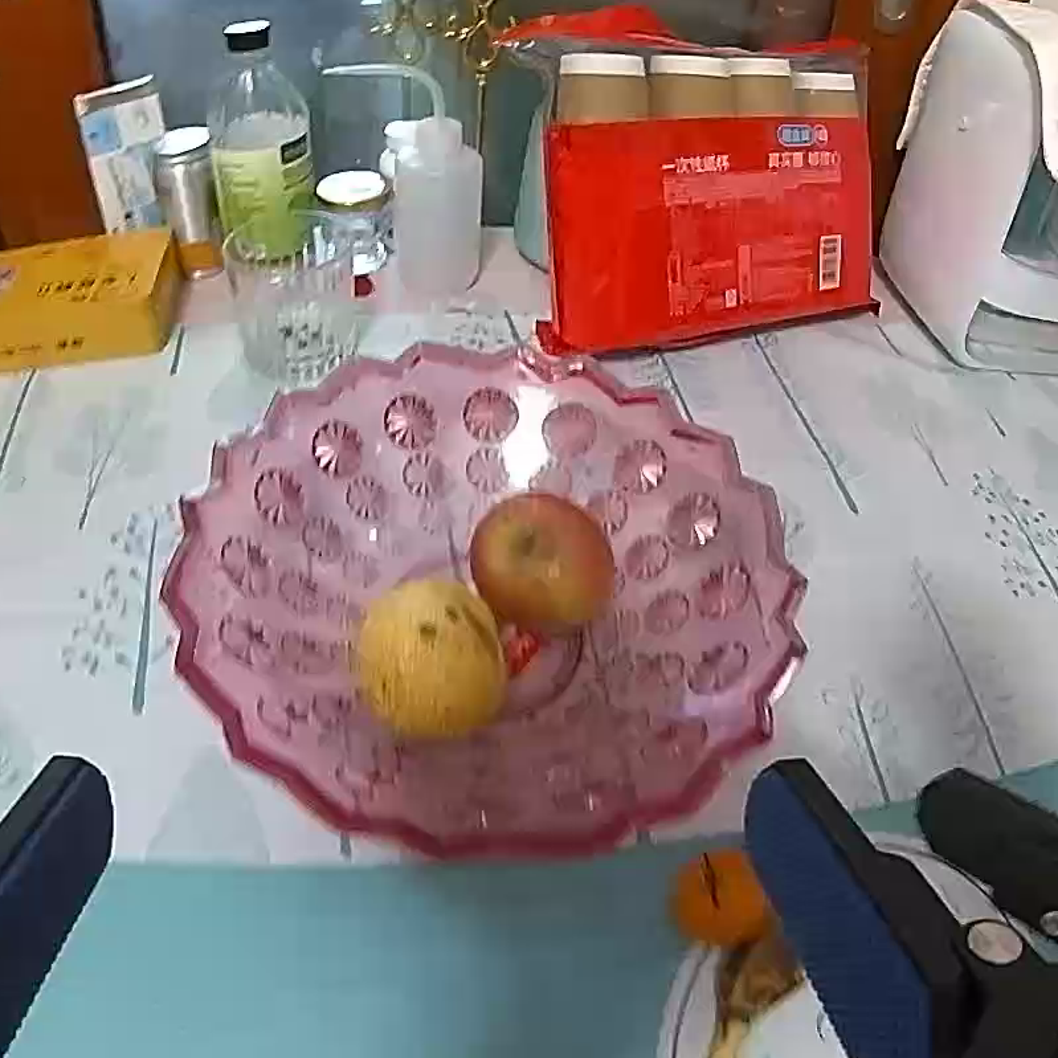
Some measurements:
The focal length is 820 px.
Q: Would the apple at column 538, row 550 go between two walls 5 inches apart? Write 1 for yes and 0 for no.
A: 1
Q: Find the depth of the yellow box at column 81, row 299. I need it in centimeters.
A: 50.9
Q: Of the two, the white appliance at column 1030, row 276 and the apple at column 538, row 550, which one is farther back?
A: white appliance
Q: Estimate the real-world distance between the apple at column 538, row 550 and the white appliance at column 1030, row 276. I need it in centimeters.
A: 45.6
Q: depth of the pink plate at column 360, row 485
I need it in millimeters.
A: 422
